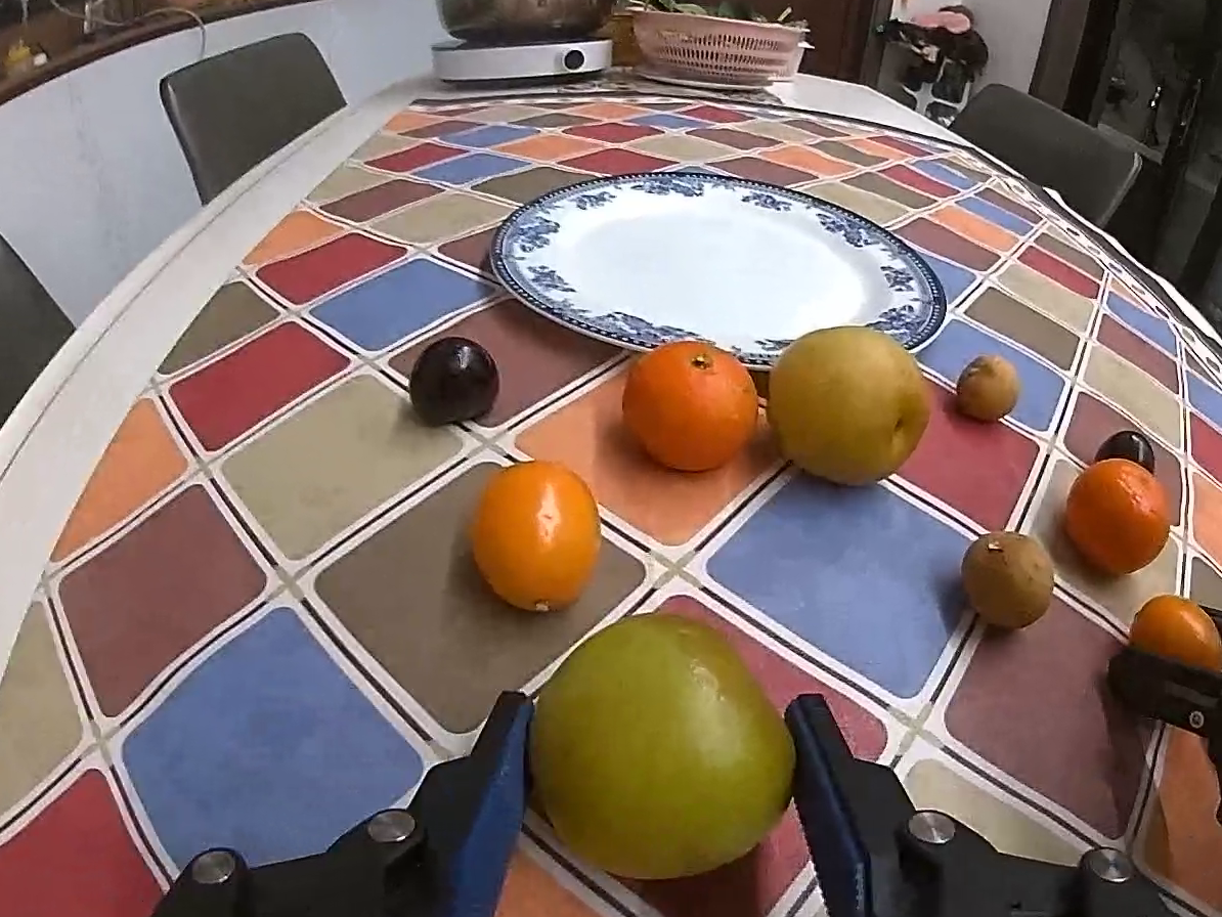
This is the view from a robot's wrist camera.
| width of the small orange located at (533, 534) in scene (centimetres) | 3.1 |
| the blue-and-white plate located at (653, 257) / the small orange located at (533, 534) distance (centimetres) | 19.7 |
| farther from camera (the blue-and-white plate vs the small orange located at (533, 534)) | blue-and-white plate |
